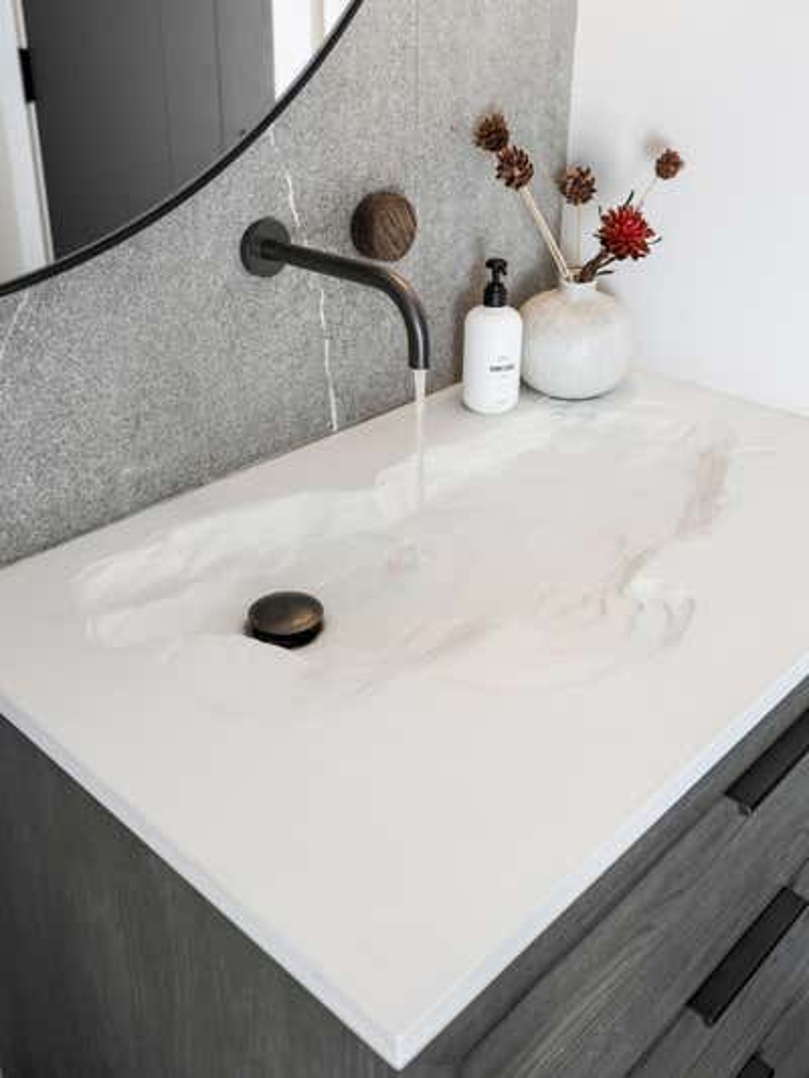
<question>Depth of the dried flower stem seen at (547, 233) from the viewer? Roughly is fine.</question>
<answer>The dried flower stem seen at (547, 233) sits about 198 centimetres away.</answer>
<question>Along the viewing direction, how far away is the sink drain seen at (286, 619)? Roughly is fine.</question>
<answer>Depth: 166 centimetres.</answer>
<question>For this image, determine the depth of the soap dispenser seen at (492, 348). Roughly is fine.</question>
<answer>Maybe 194 centimetres.</answer>
<question>At what distance from the camera does the wall-mounted faucet seen at (284, 251) appear? Roughly is fine.</question>
<answer>About 174 centimetres from the camera.</answer>
<question>Please tell me the depth of the speckled ceramic vase seen at (575, 342) as seen from the camera. Roughly is fine.</question>
<answer>197 centimetres, roughly.</answer>
<question>Where along the depth axis is pixel (387, 45), counting from the camera? Roughly is fine.</question>
<answer>Estimated at 182 centimetres.</answer>
<question>distance camera pixel (603, 47)
Roughly is fine.</question>
<answer>Looks like 201 centimetres.</answer>
<question>Taking 100 centimetres as the threshold, is pixel (783, 373) beyond it from the camera?</question>
<answer>Yes.</answer>
